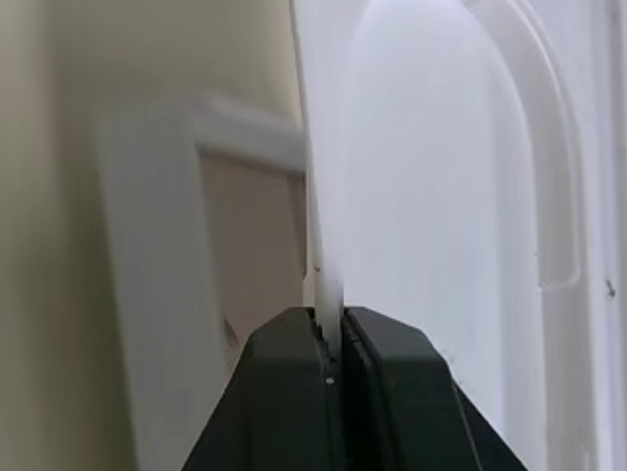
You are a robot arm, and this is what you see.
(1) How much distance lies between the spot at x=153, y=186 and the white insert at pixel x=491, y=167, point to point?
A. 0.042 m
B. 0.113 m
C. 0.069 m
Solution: C
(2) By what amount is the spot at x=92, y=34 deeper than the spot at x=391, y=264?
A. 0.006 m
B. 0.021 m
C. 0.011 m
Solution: B
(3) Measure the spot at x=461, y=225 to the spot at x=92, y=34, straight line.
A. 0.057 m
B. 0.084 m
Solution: B
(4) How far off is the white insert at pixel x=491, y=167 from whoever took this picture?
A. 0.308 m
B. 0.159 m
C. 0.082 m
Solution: B
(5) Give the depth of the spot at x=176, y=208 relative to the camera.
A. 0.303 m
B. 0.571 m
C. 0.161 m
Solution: C
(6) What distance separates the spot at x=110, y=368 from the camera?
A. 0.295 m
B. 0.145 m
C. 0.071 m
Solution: B
